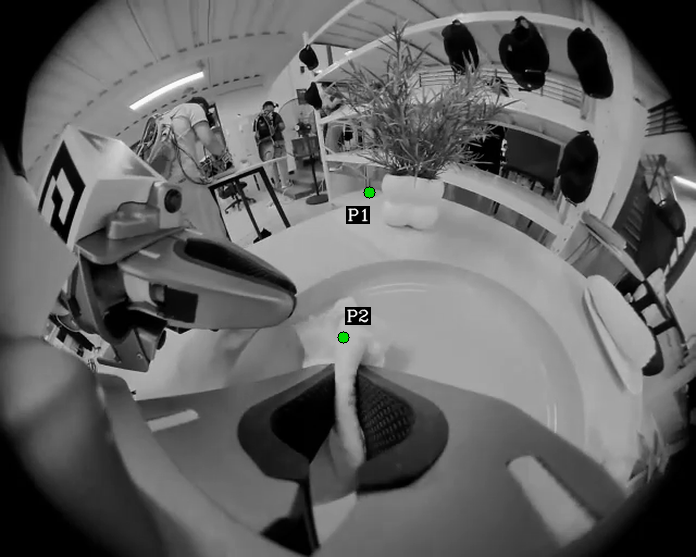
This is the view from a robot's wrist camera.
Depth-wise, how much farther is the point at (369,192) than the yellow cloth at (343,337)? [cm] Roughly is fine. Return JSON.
{"value_cm": 186}
